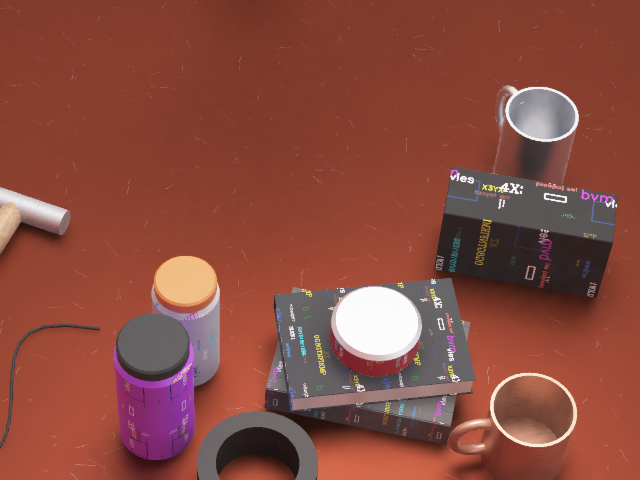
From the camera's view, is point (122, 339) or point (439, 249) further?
point (439, 249)

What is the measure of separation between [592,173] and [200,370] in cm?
50.0

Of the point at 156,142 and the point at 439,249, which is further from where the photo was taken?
the point at 156,142

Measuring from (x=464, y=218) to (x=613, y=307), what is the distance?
18.8 cm

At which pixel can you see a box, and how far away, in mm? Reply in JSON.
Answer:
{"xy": [526, 232], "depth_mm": 1697}

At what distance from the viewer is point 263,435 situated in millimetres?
1602

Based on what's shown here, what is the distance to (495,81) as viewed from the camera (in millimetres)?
1935

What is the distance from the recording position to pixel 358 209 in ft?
5.951

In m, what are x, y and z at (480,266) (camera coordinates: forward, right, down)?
(1.752, 0.163, 0.027)

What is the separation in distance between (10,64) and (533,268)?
0.626 meters

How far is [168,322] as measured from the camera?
60.37 inches

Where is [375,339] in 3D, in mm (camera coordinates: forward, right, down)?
(1601, 51, 92)

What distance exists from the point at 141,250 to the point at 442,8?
0.487 meters

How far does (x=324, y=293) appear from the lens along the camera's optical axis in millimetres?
1673

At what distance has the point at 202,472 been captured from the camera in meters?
1.558

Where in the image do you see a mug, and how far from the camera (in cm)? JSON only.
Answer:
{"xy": [526, 420], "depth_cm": 166.0}

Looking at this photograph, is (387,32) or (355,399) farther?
(387,32)

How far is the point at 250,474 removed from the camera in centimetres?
161.4

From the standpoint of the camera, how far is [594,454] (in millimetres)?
1646
